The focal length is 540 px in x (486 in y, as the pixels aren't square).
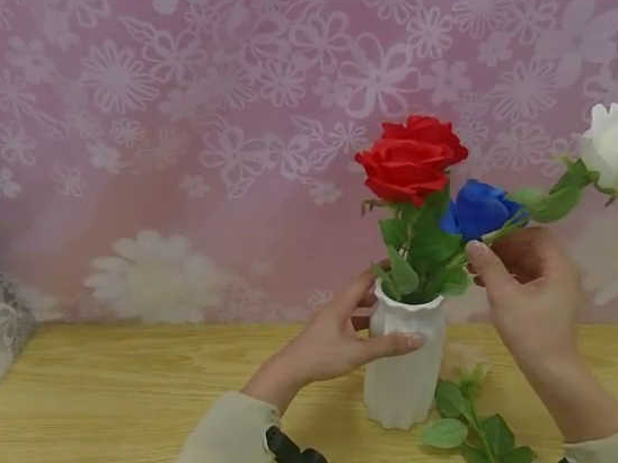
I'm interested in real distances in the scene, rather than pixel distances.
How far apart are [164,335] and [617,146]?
62.2 centimetres

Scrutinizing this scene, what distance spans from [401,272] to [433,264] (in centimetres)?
4.3

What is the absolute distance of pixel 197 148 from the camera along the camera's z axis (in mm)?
598

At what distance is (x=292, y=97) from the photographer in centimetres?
55.3

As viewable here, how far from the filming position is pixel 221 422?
0.42 m

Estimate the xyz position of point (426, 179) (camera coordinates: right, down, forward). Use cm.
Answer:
(9.4, -4.6, 43.2)

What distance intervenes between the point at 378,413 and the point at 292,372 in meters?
0.19

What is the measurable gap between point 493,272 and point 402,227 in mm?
95

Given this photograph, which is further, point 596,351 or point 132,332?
point 132,332

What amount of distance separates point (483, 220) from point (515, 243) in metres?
0.04

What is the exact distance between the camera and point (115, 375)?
692 millimetres

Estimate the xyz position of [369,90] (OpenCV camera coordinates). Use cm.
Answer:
(5.9, -15.2, 53.6)

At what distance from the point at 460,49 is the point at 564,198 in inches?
7.58

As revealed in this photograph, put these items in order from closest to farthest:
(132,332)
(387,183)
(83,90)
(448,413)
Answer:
1. (387,183)
2. (83,90)
3. (448,413)
4. (132,332)

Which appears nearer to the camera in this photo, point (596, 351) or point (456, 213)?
point (456, 213)

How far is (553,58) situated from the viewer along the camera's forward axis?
1.696ft

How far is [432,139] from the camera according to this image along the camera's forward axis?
47.2 cm

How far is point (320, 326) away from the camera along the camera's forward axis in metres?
0.49

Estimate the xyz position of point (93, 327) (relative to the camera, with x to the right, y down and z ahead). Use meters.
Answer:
(-0.309, 0.153, 0.784)

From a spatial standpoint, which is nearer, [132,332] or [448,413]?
[448,413]

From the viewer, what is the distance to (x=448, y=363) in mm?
636

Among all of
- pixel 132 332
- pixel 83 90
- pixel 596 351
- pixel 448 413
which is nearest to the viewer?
pixel 83 90

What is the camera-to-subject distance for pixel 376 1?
19.35 inches
